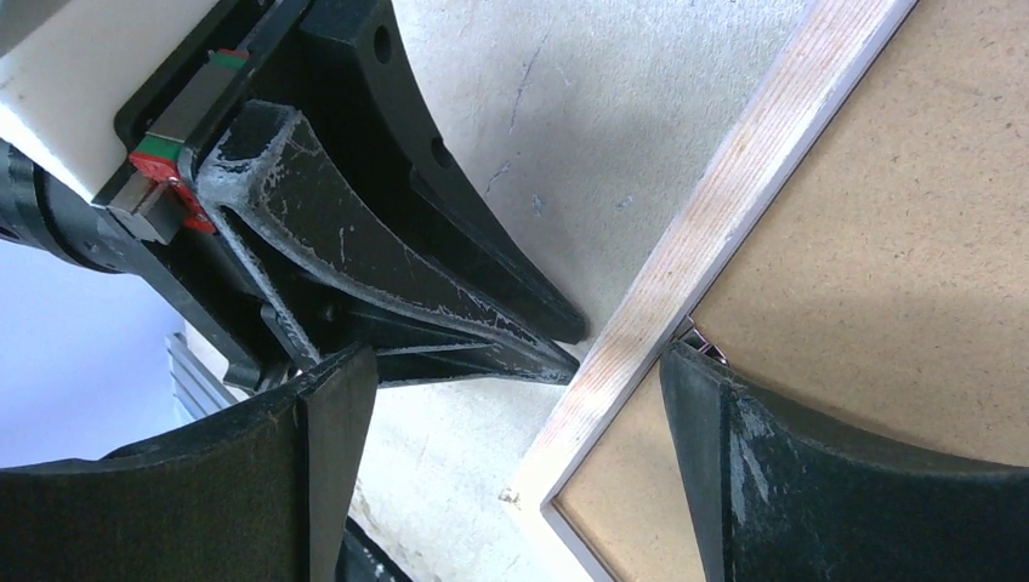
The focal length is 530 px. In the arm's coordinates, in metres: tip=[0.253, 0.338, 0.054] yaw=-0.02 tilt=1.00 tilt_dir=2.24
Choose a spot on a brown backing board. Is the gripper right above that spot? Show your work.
Brown backing board: pixel (863, 309)
Where the gripper would land: (526, 351)
Offset right in the picture: about 0.076 m
Offset up in the picture: about 0.019 m
Picture right, in the arm's axes = (cos(yaw), sin(yaw)) = (cos(-0.02), sin(-0.02)) = (1.000, -0.020)
Picture up, in the arm's axes = (-sin(yaw), cos(yaw)) = (0.020, 1.000)
Move = offset right * picture right + offset up * picture up = 0.076 * (1.000, -0.020) + 0.019 * (0.020, 1.000) = (0.076, 0.017) m
New position = tip + move = (0.253, 0.338) + (0.076, 0.017) = (0.329, 0.355) m
Distance to move = sqrt(0.076^2 + 0.017^2) = 0.078 m
Lined up (within 0.02 m)? 0.078 >= 0.02, so no
